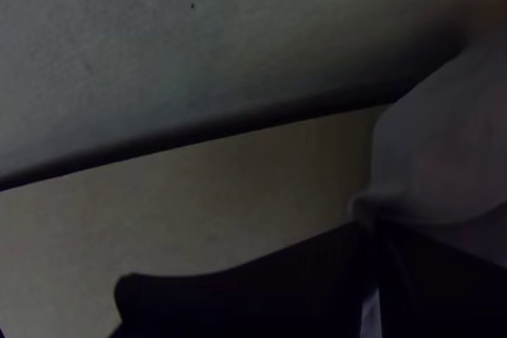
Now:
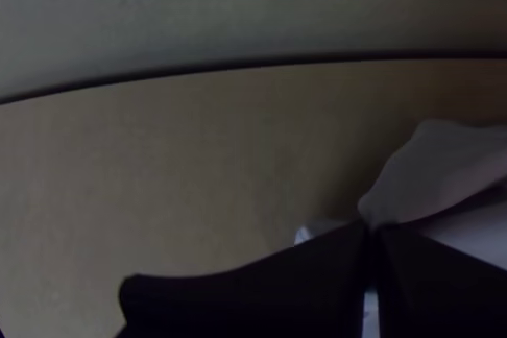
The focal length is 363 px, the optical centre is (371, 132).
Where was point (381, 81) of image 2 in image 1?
[347, 150]
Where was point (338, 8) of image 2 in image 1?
[241, 28]
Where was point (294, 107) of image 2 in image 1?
[198, 220]
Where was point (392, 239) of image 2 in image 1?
on the gripper
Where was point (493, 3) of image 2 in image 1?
out of view
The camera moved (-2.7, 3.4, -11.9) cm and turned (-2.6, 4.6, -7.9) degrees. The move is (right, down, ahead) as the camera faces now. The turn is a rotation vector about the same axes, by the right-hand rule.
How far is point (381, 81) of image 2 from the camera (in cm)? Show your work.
Match in image 1: (347, 150)
Lens distortion: small
Corrected for the turn = (347, 150) rotated by (2.6, -4.6, 7.9) degrees = (317, 128)
Shift in x = 317 - 381 = -64 px
Pixels from centre = 317 - 371 = -54 px
Depth = (focal length · move right - pixels from centre · move ahead) / shift = (363 · (-2.7) - (-54) · (-11.9)) / (-64) = (-980.1 - 642.6) / (-64) = -1622.7 / (-64) = 25.4 cm
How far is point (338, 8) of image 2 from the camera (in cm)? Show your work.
Match in image 1: (241, 28)
Lens distortion: too large to triangulate
Estimated depth ≈ 23.1 cm
